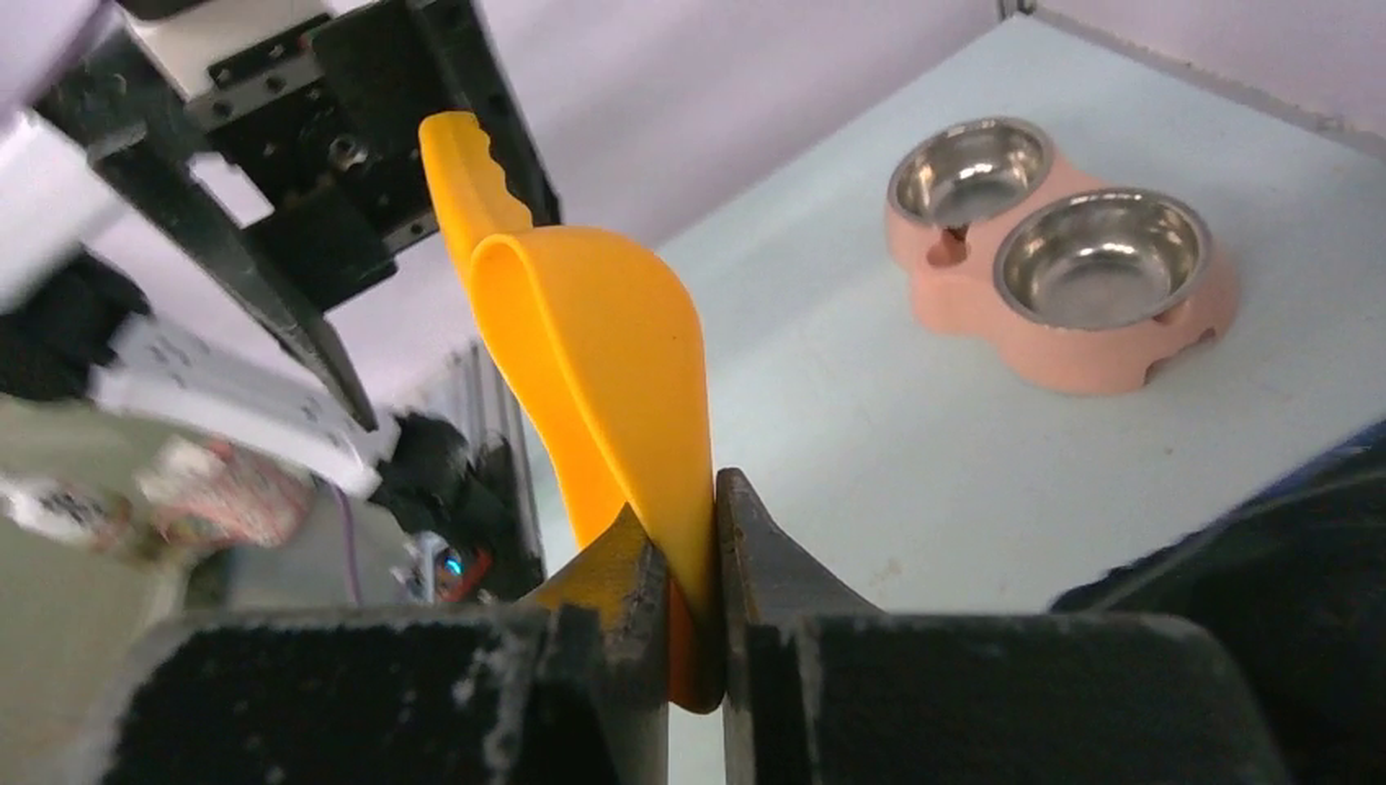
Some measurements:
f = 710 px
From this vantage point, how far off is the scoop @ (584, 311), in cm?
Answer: 12.8 cm
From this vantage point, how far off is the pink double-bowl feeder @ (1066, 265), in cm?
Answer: 53.3 cm
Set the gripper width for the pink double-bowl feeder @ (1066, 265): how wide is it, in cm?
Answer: 15.5 cm
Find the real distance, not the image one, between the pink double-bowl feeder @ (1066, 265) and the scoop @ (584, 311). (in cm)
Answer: 51.1 cm
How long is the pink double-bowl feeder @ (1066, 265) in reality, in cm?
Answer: 27.9 cm
